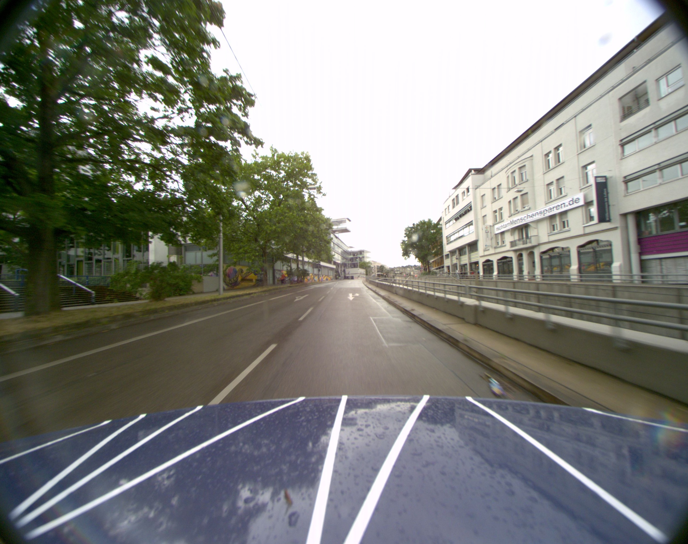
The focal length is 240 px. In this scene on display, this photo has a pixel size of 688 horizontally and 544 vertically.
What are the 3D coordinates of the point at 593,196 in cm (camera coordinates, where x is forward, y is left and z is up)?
(2194, -2252, 708)

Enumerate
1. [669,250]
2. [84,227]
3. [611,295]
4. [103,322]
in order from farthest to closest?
[669,250], [611,295], [84,227], [103,322]

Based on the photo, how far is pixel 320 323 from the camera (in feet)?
27.4

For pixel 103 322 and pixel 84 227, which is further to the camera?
pixel 84 227

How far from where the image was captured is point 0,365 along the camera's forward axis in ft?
16.4

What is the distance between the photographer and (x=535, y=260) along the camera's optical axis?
97.3 feet

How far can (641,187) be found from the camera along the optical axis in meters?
18.4

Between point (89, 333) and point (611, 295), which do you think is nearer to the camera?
point (89, 333)

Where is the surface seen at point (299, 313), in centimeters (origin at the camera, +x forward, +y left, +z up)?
(1059, 200, -171)

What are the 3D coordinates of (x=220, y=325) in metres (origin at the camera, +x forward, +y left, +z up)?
(8.65, 4.48, -1.81)

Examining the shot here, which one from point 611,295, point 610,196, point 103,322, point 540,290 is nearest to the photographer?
point 103,322

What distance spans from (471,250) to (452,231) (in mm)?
7851

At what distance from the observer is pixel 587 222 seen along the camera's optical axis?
74.2 feet

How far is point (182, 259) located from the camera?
25.9 metres

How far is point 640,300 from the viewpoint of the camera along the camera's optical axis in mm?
9278

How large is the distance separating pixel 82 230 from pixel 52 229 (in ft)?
8.93

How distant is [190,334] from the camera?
7356 mm

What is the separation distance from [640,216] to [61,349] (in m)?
34.3

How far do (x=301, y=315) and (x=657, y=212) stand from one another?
27408 mm

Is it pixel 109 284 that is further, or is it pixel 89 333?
pixel 109 284

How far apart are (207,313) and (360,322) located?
7.57 metres

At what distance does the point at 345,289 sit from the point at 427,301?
1655cm

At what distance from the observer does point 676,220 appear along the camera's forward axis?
64.1ft
